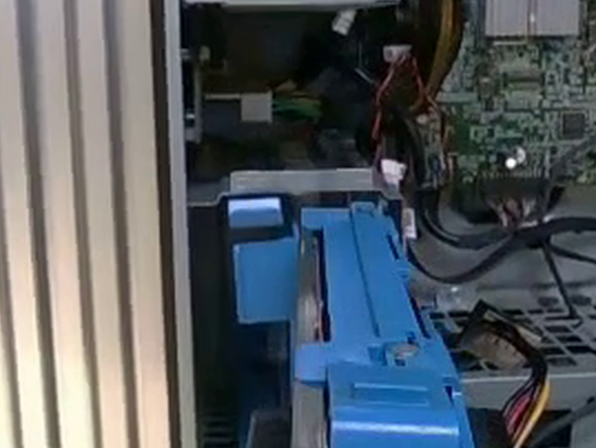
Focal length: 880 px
Q: In terms of depth, which comes first from the camera: pixel <85, 389> or pixel <293, 67>?
A: pixel <293, 67>
Q: What's the depth to pixel <74, 87> in meters? Just the number.
A: 0.410
Q: Depth of pixel <506, 80> from the viewer in meters? Just the number.
A: 0.401
Q: closer to camera: pixel <145, 105> or pixel <375, 282>?
A: pixel <375, 282>
Q: Depth of pixel <87, 41> from the viewer in meters? Just the number.
A: 0.405
Q: Using depth, how far is pixel <506, 80> from pixel <87, 41> in meters? Just the number.
A: 0.195
Q: Judging from the image, how far is pixel <293, 67> from pixel <74, 87> in meters? Just the number.
A: 0.128
